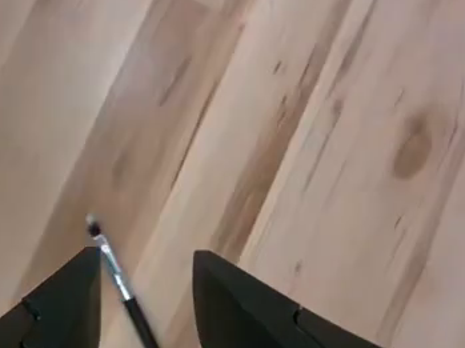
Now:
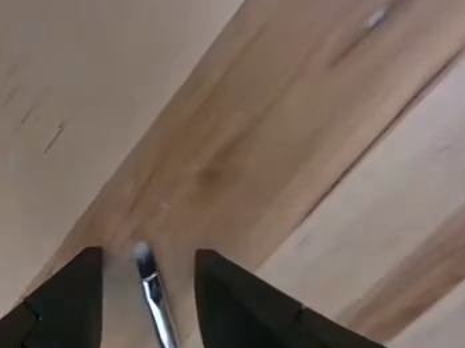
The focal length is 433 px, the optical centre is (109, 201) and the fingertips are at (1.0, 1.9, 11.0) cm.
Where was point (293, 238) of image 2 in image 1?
[169, 203]
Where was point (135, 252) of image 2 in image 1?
[87, 220]
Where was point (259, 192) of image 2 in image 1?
[145, 176]
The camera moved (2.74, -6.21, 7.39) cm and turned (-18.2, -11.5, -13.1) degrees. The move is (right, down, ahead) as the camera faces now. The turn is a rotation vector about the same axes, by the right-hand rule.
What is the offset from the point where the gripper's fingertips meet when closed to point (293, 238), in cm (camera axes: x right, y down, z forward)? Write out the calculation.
Same point in image 1: (169, 203)
Lens distortion: small
Corrected for the turn = (169, 203) rotated by (18.2, 11.5, 13.1) degrees = (281, 84)
Disparity in y = 84 - 238 = -154 px
Pixels from centre = 84 - 201 = -117 px
Depth = (focal length * move down - pixels from centre * move ahead) / disparity = (433 * (-6.21) - (-117) * 7.39) / (-154) = (-2688.93 - (-864.63)) / (-154) = -1824.3 / (-154) = 11.8 cm
Right of the camera = (x - centre x) * depth / focal length = (293 - 109) * 11.8 / 433 = 5.0 cm
Down from the camera = (y - centre y) * depth / focal length = (238 - 201) * 11.8 / 433 = 1.0 cm
Offset = (right, down, depth) - fingertips = (5.0, 1.0, 11.8) - (1.0, 1.9, 11.0) = (4.0, -0.9, 0.8) cm
If I closed now, would that point be between the fingertips? maybe
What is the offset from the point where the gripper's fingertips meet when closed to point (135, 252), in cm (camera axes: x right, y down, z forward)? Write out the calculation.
Same point in image 1: (87, 220)
Lens distortion: small
Corrected for the turn = (87, 220) rotated by (18.2, 11.5, 13.1) degrees = (188, 84)
Disparity in y = 84 - 252 = -168 px
Pixels from centre = 84 - 201 = -117 px
Depth = (focal length * move down - pixels from centre * move ahead) / disparity = (433 * (-6.21) - (-117) * 7.39) / (-168) = (-2688.93 - (-864.63)) / (-168) = -1824.3 / (-168) = 10.9 cm
Right of the camera = (x - centre x) * depth / focal length = (135 - 109) * 10.9 / 433 = 0.7 cm
Down from the camera = (y - centre y) * depth / focal length = (252 - 201) * 10.9 / 433 = 1.3 cm
Offset = (right, down, depth) - fingertips = (0.7, 1.3, 10.9) - (1.0, 1.9, 11.0) = (-0.3, -0.6, -0.1) cm
If I closed now, would that point be between the fingertips? yes
